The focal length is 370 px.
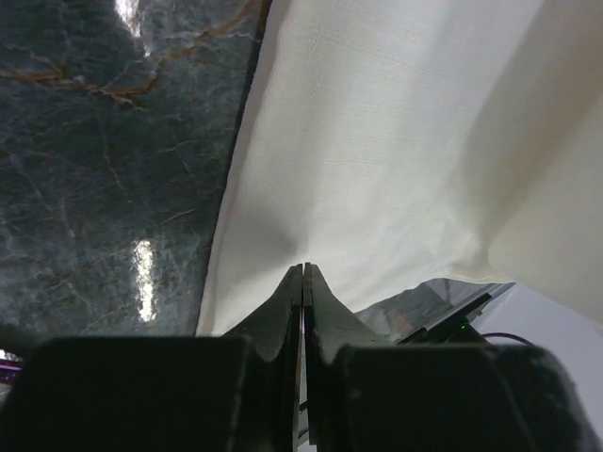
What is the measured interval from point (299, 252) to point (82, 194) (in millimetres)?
88

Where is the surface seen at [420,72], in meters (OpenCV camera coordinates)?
(0.042, -0.057, 0.135)

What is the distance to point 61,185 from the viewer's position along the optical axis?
0.084m

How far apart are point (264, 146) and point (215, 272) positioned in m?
0.052

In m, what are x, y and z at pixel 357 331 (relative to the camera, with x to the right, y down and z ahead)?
(0.011, 0.024, 0.083)

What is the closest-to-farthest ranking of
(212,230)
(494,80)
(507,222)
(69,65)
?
1. (69,65)
2. (212,230)
3. (494,80)
4. (507,222)

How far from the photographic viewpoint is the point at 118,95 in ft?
0.259

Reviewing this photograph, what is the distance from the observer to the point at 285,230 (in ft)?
0.467

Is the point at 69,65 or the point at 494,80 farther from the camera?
the point at 494,80

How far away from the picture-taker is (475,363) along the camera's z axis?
3.3cm

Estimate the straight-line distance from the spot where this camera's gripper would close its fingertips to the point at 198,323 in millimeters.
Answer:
48

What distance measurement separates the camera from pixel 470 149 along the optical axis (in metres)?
0.196

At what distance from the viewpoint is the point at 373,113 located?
134 millimetres

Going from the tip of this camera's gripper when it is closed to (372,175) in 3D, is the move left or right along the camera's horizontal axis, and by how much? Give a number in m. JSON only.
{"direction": "right", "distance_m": 0.030}

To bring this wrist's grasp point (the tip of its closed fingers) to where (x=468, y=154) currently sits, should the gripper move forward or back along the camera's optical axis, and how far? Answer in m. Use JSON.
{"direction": "forward", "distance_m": 0.049}

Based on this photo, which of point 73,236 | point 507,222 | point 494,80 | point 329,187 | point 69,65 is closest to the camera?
point 69,65

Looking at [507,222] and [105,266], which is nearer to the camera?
[105,266]

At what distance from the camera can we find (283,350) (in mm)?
69

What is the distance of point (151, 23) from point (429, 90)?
0.353 ft

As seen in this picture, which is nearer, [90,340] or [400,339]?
[90,340]

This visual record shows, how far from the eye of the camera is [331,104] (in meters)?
0.119

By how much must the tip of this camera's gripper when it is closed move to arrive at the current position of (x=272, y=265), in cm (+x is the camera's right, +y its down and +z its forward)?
(-1.2, -0.3, 0.3)

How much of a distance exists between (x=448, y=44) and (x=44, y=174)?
0.134m

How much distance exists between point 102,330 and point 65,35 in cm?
9.1

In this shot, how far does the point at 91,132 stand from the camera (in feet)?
0.263

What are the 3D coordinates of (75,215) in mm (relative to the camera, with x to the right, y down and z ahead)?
(-57, -3, 90)

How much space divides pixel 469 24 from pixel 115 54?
4.77 inches
